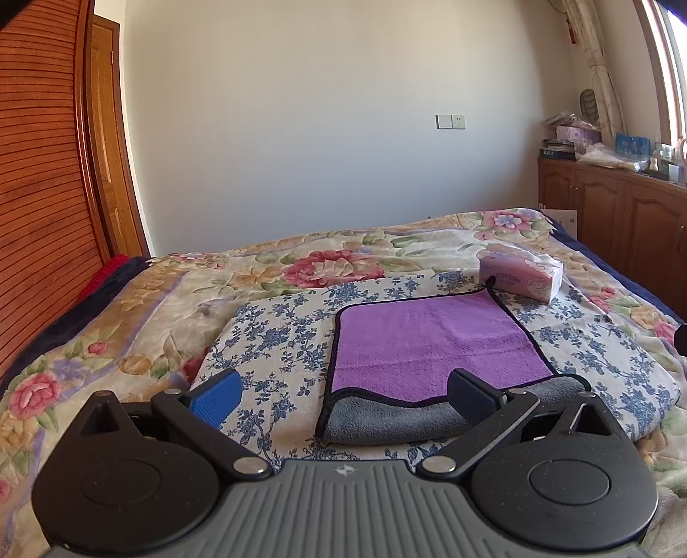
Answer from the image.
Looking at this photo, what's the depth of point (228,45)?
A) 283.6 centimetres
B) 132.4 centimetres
B
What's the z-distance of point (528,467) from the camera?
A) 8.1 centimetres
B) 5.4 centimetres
B
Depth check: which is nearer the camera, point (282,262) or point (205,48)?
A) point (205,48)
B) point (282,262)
B
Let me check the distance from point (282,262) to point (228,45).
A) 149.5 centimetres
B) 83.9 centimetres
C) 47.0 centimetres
A
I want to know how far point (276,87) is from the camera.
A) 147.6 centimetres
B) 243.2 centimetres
A
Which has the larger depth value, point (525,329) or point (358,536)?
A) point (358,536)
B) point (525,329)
B
